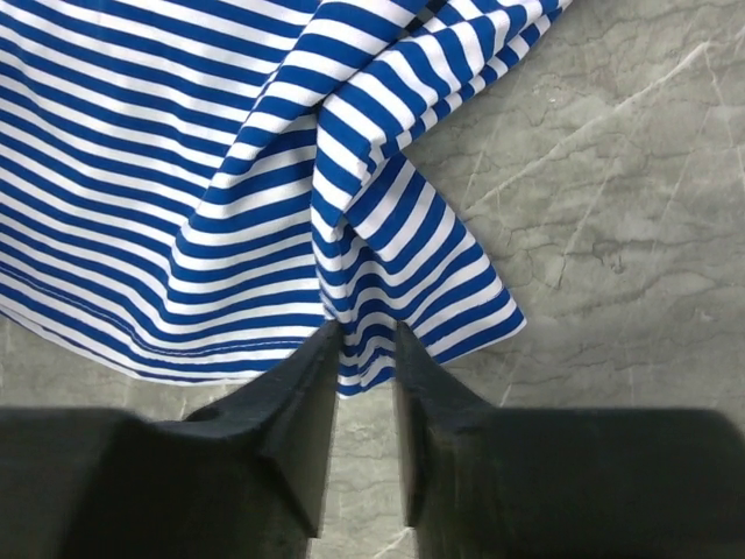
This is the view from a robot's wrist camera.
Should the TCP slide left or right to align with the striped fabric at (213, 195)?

left

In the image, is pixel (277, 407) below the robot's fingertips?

yes

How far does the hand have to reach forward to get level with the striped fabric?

about 4.1 centimetres

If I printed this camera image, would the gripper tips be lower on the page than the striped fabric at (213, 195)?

yes

